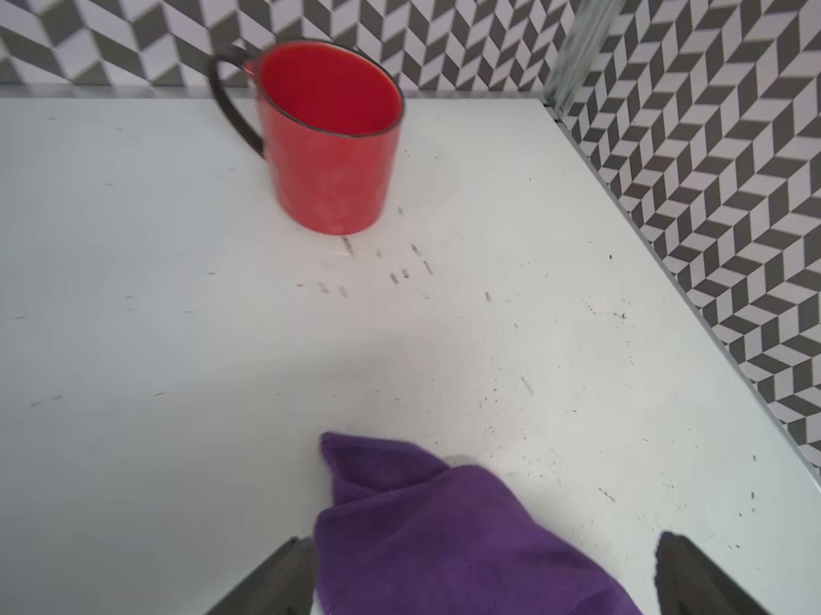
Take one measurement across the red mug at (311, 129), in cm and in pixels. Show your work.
Physical size ≈ 10.4 cm
Endpoints: (265, 158), (393, 79)
Apparent size = √((393 − 265)² + (158 − 79)²) = 150 px
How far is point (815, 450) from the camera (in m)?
0.375
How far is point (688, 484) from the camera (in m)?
0.303
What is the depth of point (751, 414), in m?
0.374
